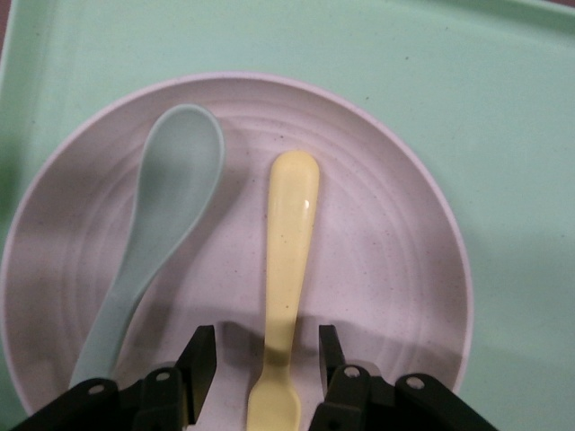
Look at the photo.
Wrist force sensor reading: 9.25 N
I need to know if the fork at (291, 243) is closer than 100 mm to the camera. -> No
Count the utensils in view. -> There are two utensils.
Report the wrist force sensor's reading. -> The wrist force sensor reads 9.25 N.
Depth reading at the plate at (387, 268)? Measure in millimetres. No need to be exact. -> 165
depth from camera for the spoon at (172, 197)
Measure in millimetres. No need to be exact. -> 150
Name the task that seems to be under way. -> Picking up or placing tableware
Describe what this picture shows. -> A black gripper is over a pale pink plate on a mint green tray, with a grey-blue spoon and a pale yellow utensil lying on the plate.
